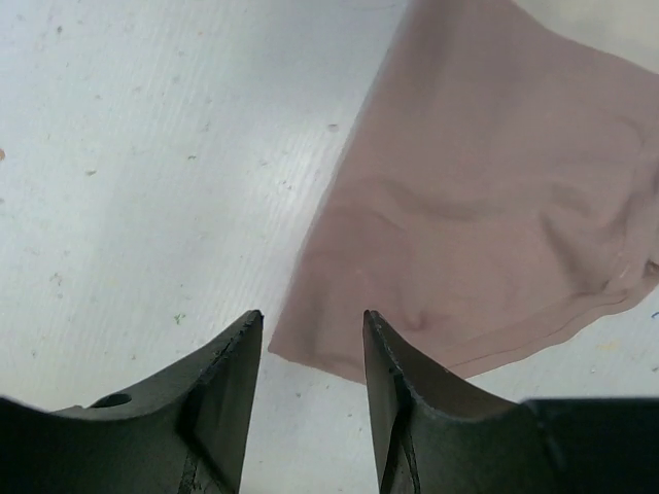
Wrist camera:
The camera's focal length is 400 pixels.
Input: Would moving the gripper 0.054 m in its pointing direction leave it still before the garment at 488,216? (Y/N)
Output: Y.
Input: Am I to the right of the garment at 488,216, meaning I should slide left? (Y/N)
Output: N.
